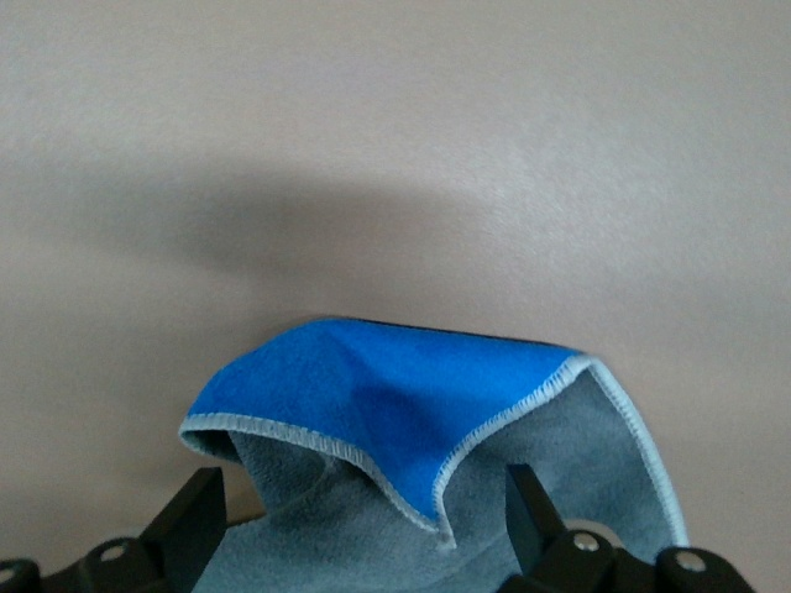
[request] Tell me if the tool tip is pointed at the cloth located at (593, 456) with no more than 4.7 centimeters of miss.
[reply] Nope.
[request] Can you tell how far the cloth located at (593, 456) is from the camera? Answer in a sentence.
[reply] The estimated depth of the cloth located at (593, 456) from the camera is 19.2 centimeters.
